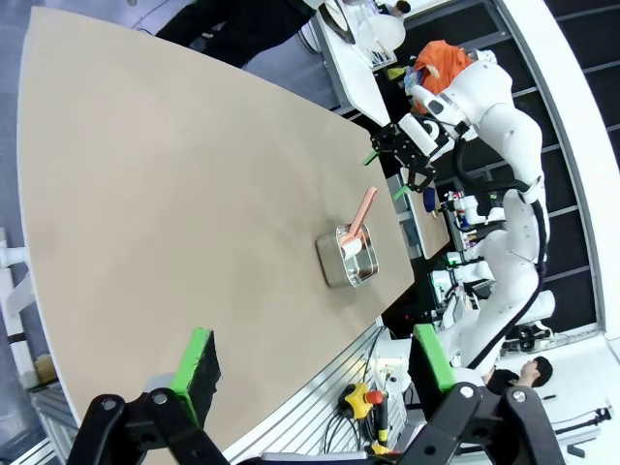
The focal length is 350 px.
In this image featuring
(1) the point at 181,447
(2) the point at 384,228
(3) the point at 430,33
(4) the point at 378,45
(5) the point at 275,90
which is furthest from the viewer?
(3) the point at 430,33

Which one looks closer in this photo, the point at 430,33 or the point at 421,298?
the point at 421,298

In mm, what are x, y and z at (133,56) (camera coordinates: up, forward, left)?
(258, 412, 249)

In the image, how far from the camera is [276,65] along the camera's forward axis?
2.553 m

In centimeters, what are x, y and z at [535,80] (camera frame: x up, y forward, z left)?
(191.2, 335.5, -276.5)

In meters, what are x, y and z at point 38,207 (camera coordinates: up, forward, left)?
(0.029, 0.269, 0.261)

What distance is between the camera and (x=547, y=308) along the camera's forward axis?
3792 mm

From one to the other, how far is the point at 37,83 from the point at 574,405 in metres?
4.233

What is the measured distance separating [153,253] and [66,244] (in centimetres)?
10.9

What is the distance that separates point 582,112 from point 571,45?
0.855 metres

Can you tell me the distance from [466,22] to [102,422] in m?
4.950

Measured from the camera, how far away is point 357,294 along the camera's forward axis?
2.646 ft

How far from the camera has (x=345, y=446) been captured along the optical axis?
2.755ft

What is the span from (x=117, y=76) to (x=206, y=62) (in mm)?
207

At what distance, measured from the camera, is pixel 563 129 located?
3.214 meters

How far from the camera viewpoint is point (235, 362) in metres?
0.441

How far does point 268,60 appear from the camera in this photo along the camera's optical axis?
247.0 cm

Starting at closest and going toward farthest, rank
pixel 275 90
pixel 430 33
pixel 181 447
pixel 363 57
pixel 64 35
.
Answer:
pixel 181 447
pixel 64 35
pixel 275 90
pixel 363 57
pixel 430 33

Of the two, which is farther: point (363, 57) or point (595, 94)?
point (595, 94)

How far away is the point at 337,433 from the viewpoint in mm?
831

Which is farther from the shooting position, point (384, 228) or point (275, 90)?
point (384, 228)

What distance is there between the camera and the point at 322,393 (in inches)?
32.79

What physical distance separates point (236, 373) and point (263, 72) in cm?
238.6
